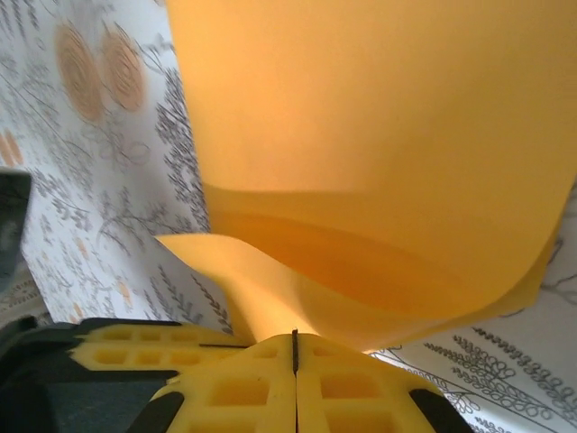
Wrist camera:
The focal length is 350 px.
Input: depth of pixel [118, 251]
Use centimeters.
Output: 20.3 centimeters
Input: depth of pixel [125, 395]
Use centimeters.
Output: 10.1 centimeters
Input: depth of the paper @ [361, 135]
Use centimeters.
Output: 7.5 centimeters
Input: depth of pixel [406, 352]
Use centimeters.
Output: 8.9 centimeters
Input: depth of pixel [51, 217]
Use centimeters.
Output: 28.0 centimeters
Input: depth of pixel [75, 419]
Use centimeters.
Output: 9.8 centimeters
